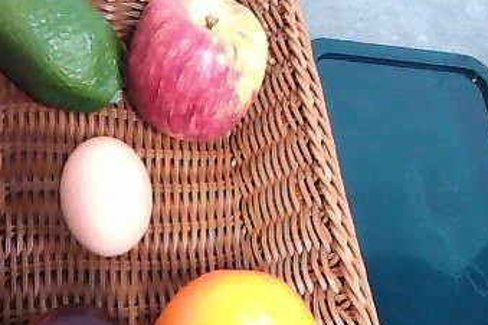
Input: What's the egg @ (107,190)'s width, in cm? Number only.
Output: 4.3
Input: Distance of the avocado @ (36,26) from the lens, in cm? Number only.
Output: 30.7
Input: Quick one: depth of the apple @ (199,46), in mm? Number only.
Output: 311
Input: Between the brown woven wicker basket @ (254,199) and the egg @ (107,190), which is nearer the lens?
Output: egg
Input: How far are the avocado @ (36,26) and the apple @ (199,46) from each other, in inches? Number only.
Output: 3.0
